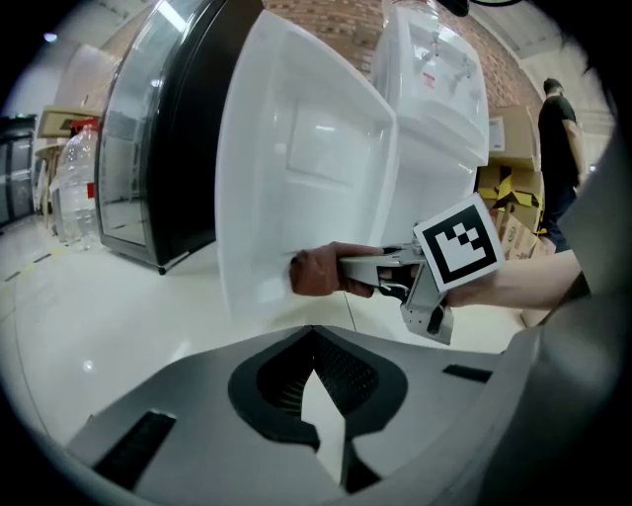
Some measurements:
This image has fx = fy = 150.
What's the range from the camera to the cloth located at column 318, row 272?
It's roughly 20.8 cm from the lens.
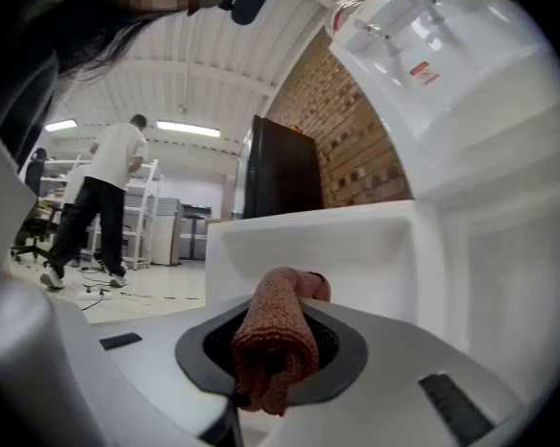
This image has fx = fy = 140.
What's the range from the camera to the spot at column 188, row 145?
It's roughly 318.5 cm from the lens.
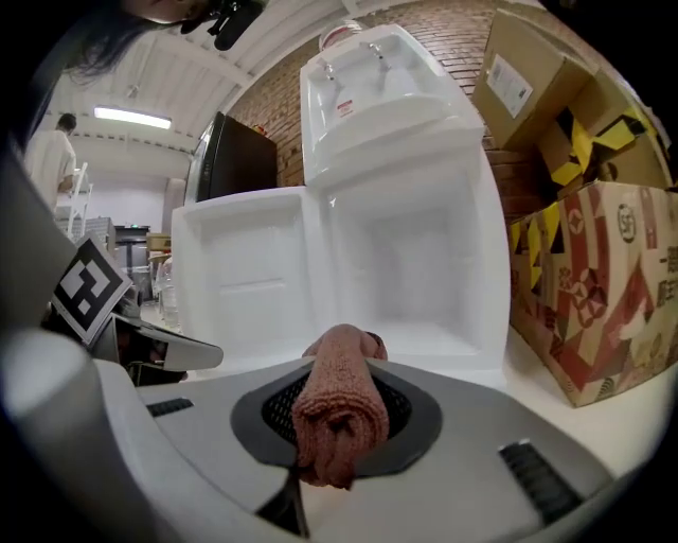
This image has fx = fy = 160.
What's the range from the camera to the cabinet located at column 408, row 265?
It's roughly 38.0 cm from the lens.
